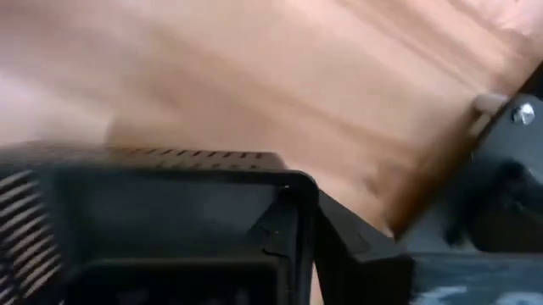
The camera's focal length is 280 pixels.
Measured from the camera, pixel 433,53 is 15.6 centimeters away.
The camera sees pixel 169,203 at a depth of 14.7 centimeters.
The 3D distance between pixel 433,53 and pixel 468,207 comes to 9.3 centimeters.
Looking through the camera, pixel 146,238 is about 15.5 centimeters away.
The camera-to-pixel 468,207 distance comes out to 16.3 centimeters.
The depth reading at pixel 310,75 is 15.1 centimeters.
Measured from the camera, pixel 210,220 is 15.1 centimeters away.
